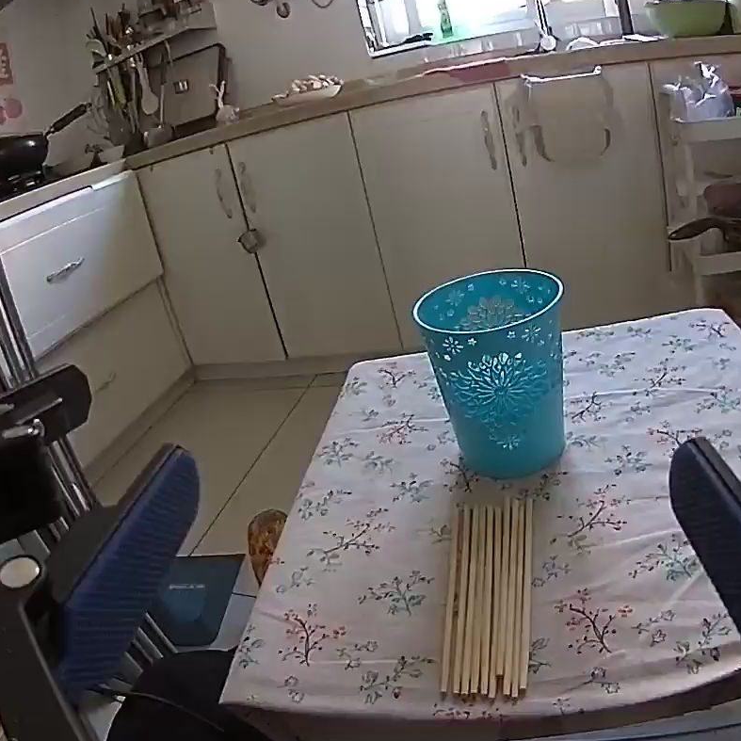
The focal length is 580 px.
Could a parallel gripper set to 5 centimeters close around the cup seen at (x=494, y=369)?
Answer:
no
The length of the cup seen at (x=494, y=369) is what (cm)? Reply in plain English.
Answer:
The estimated length of the cup seen at (x=494, y=369) is 19.6 centimeters.
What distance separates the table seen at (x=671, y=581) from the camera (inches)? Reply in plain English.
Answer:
The distance between the lens and the table seen at (x=671, y=581) is 13.4 inches.
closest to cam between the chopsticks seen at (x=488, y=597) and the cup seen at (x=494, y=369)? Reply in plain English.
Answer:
Checking the chopsticks seen at (x=488, y=597) against the cup seen at (x=494, y=369), the one with less depth is the chopsticks.
